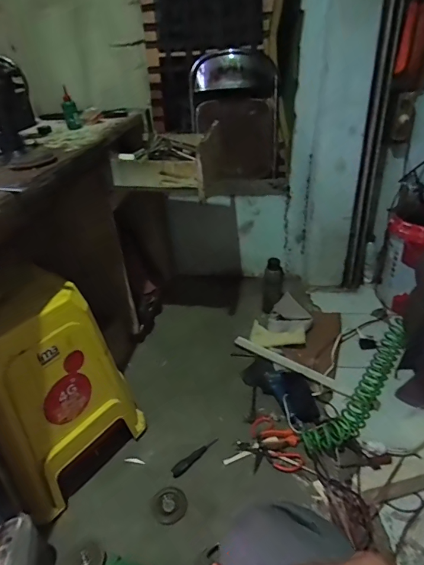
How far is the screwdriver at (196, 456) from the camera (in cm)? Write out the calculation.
Opposite edges: (173, 476), (217, 437)
Actual size parallel to the image plane ≈ 15.4 cm
Size in pixels = √((217 - 173)² + (476 - 437)²) = 59 px
Focal length ≈ 390 px
Distance from the camera = focal length × actual size / size in pixels = 390 × 15.4 / 59 = 101.8 cm
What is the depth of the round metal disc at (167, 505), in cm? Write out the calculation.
Opposite edges: (169, 486), (169, 525)
Actual size parallel to the image plane ≈ 9.2 cm
Size in pixels = 525 - 486 = 39 px
Distance from the camera = focal length × actual size / size in pixels = 390 × 9.2 / 39 = 92.0 cm
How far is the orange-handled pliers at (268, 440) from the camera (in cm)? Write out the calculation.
Opposite edges: (236, 442), (300, 438)
Actual size parallel to the image plane ≈ 16.9 cm
Size in pixels = √((300 - 236)² + (442 - 438)²) = 64 px
Distance from the camera = focal length × actual size / size in pixels = 390 × 16.9 / 64 = 103.0 cm
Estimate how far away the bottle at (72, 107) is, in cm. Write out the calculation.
Opposite edges: (63, 85), (76, 129)
Actual size parallel to the image plane ≈ 13.4 cm
Size in pixels = √((76 - 63)² + (129 - 85)²) = 46 px
Distance from the camera = focal length × actual size / size in pixels = 390 × 13.4 / 46 = 113.6 cm
